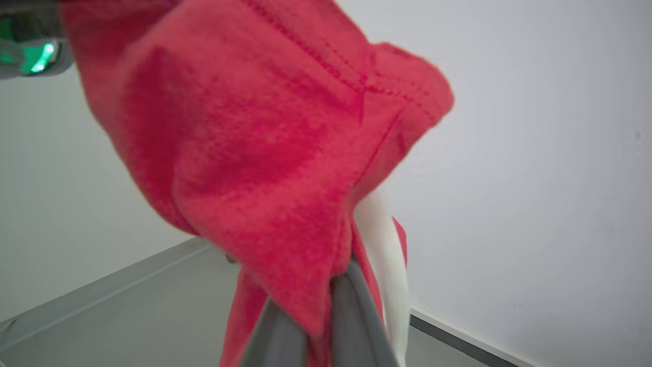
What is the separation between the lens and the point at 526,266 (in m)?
0.52

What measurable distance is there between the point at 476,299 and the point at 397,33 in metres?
0.66

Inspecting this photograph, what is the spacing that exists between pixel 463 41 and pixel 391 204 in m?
0.39

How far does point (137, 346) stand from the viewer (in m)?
0.54

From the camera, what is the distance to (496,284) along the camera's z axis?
0.57m

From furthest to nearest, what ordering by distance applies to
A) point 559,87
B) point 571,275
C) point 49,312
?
point 49,312, point 571,275, point 559,87

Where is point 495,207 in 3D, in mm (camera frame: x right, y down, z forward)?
(371, 10, 529)

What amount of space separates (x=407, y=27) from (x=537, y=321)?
28.47 inches

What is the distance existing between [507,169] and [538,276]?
24.4 centimetres

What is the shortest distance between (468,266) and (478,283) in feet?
0.15

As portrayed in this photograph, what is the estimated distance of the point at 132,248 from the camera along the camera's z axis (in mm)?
703

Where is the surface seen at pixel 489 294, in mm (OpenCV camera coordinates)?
(403, 224, 589)

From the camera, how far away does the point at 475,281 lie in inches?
23.65

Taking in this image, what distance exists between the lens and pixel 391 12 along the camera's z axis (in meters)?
0.54

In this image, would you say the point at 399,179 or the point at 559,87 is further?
the point at 399,179

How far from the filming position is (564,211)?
1.501 feet

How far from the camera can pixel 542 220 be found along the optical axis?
48.3 centimetres

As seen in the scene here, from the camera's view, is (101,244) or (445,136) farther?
(101,244)

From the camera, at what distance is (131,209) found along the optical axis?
2.223 feet

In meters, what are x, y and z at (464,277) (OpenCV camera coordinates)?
(0.352, 0.187, 0.614)

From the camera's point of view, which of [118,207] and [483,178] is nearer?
[483,178]

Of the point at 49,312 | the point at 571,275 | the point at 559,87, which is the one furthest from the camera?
the point at 49,312

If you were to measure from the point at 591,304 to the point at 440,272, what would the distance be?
30.0 cm
